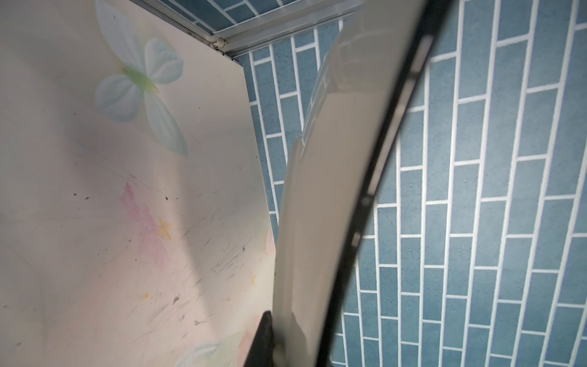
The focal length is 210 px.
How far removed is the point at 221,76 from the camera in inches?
11.85

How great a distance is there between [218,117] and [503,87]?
0.42 m

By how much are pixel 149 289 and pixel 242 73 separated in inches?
13.26

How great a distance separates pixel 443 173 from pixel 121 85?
17.77 inches

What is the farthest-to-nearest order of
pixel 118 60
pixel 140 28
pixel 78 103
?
pixel 140 28
pixel 118 60
pixel 78 103

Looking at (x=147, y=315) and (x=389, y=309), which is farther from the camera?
(x=389, y=309)

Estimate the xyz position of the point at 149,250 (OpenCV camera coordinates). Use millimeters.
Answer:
(-118, 40, 178)

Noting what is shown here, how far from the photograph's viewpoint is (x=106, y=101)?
15.5cm

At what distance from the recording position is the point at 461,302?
0.41 m

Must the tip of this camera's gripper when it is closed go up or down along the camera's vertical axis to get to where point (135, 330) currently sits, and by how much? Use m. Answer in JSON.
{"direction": "down", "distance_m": 0.045}

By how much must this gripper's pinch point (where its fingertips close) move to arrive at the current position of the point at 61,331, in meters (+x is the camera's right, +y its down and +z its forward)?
(-0.132, 0.021, 0.028)

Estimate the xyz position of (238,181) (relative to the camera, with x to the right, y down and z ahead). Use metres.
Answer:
(-0.075, -0.028, 0.328)

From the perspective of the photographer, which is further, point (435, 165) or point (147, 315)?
point (435, 165)

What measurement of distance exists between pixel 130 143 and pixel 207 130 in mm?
105

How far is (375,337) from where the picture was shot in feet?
1.60

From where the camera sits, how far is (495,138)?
32.3 cm

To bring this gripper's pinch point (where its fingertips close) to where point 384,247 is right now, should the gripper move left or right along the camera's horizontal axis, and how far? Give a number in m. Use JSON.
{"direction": "right", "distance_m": 0.203}

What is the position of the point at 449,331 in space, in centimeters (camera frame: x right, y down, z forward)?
(34.7, 25.8, 43.3)

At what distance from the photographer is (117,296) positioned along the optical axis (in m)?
0.15

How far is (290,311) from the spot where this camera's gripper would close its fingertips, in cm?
2.0

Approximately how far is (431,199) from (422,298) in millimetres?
202

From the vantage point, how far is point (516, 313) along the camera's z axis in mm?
386

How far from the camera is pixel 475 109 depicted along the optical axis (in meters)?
0.32

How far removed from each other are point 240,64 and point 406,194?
1.275ft

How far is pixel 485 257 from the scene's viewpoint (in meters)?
0.38

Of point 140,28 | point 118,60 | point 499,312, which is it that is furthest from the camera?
point 499,312

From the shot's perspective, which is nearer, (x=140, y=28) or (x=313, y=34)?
(x=140, y=28)
